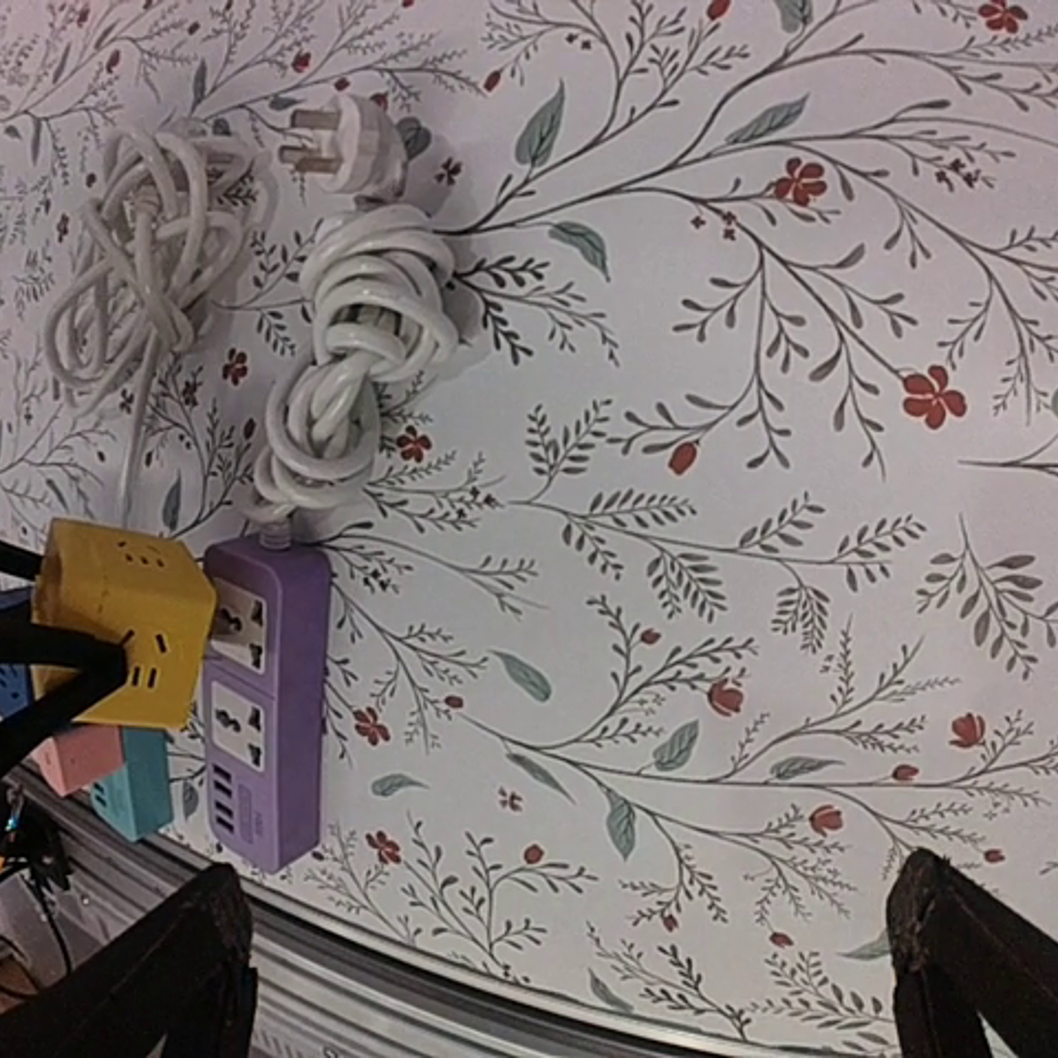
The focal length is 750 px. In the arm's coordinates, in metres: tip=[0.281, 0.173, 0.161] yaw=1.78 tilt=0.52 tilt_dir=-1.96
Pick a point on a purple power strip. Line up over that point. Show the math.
Purple power strip: pixel (265, 662)
Where the gripper would land: (772, 620)
Gap right in the picture ≈ -0.192 m
Gap up in the picture ≈ -0.029 m
Picture right, in the arm's axes = (cos(yaw), sin(yaw)) = (cos(1.78), sin(1.78)) = (-0.208, 0.978)
Picture up, in the arm's axes = (-sin(yaw), cos(yaw)) = (-0.978, -0.208)
Move = gap right · picture right + gap up · picture up = -0.192 · (-0.208, 0.978) + (-0.029) · (-0.978, -0.208) = (0.068, -0.182) m
New position = tip + move = (0.281, 0.173) + (0.068, -0.182) = (0.349, -0.009) m
Distance to move = √(0.068² + (-0.182)²) = 0.194 m
Lined up before the move (within 0.02 m)? 0.194 ≥ 0.02, so no
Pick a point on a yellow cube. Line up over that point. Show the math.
Yellow cube: pixel (133, 589)
Where the gripper would land: (772, 620)
Gap right in the picture ≈ -0.190 m
Gap up in the picture ≈ 0.015 m
Picture right, in the arm's axes = (cos(yaw), sin(yaw)) = (cos(1.78), sin(1.78)) = (-0.208, 0.978)
Picture up, in the arm's axes = (-sin(yaw), cos(yaw)) = (-0.978, -0.208)
Move = gap right · picture right + gap up · picture up = -0.190 · (-0.208, 0.978) + 0.015 · (-0.978, -0.208) = (0.025, -0.189) m
New position = tip + move = (0.281, 0.173) + (0.025, -0.189) = (0.306, -0.016) m
Distance to move = √(0.025² + (-0.189)²) = 0.191 m
Lined up before the move (within 0.02 m)? 0.191 ≥ 0.02, so no
